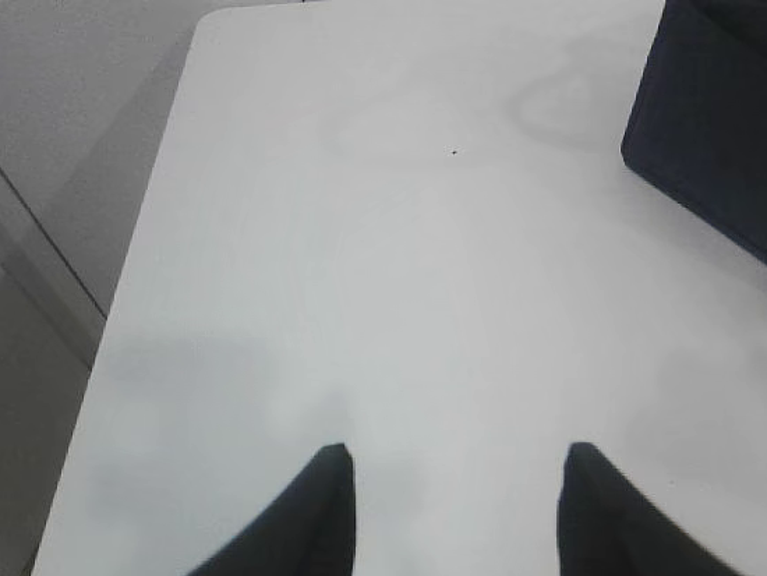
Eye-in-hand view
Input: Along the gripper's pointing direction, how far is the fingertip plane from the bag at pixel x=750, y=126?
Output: About 27.5 cm along the axis.
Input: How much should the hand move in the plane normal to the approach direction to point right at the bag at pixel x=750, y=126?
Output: To line the gripper up with the bag at pixel x=750, y=126 in its own frame, it should move 15.8 cm right and 3.4 cm up.
